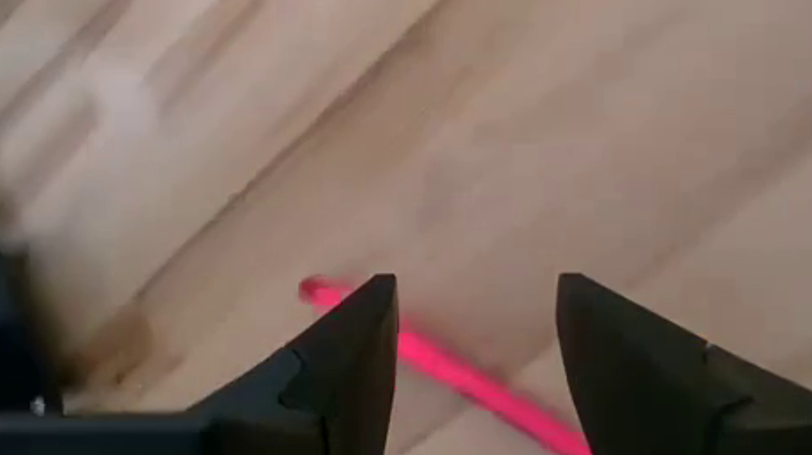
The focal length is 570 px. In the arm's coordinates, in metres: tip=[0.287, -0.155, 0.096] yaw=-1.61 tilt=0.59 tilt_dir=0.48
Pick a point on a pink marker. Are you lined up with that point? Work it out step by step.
Pink marker: at (468, 381)
Going straight down, the gripper lands at: (553, 299)
Error right in the image ≈ -0.034 m
Error up in the image ≈ -0.032 m
Image right, in the arm's axes = (cos(yaw), sin(yaw)) = (cos(-1.61), sin(-1.61)) = (-0.039, -0.999)
Image up, in the arm's axes = (-sin(yaw), cos(yaw)) = (0.999, -0.039)
Move = error right × image right + error up × image up = -0.034 × (-0.039, -0.999) + (-0.032) × (0.999, -0.039) = (-0.031, 0.035) m
Target = tip + move = (0.287, -0.155) + (-0.031, 0.035) = (0.256, -0.120) m
Distance to move = √((-0.031)² + 0.035²) = 0.047 m
Lined up (within 0.02 m)? 0.047 ≥ 0.02, so no
